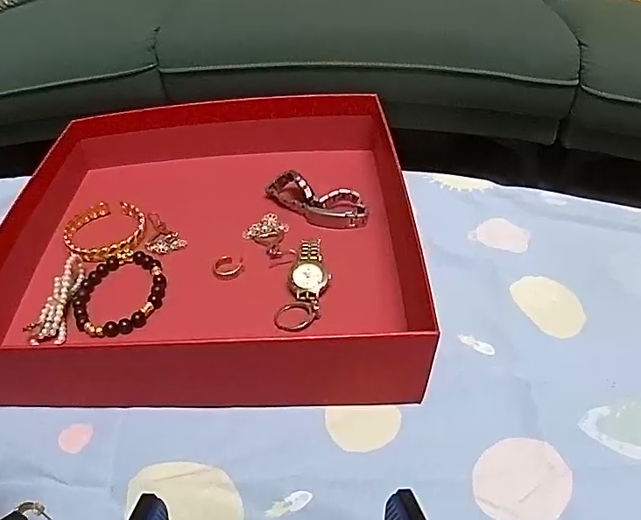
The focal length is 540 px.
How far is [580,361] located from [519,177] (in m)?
0.861

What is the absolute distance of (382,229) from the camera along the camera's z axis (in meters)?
0.345

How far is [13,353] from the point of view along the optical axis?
0.214 metres

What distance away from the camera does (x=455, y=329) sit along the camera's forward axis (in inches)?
11.02

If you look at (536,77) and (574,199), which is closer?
(574,199)

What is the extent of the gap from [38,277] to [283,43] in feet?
2.084

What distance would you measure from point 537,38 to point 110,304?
79.7 centimetres

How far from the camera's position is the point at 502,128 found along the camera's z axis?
2.974ft

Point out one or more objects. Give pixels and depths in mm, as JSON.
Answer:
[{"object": "red tray", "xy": [186, 375], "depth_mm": 228}, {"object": "earring", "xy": [34, 513], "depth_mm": 199}, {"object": "green sofa", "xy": [361, 47], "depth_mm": 814}]

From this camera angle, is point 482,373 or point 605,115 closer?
point 482,373

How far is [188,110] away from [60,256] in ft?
0.479

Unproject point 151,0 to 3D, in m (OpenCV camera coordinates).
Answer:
(-0.322, -0.539, 0.965)

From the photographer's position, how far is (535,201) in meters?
0.368

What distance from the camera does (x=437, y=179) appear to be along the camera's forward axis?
15.33 inches

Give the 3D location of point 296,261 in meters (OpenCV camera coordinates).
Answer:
(-0.014, 0.001, 0.324)

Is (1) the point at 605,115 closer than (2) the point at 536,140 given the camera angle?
Yes

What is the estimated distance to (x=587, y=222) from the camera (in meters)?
0.352

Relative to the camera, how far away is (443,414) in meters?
0.241
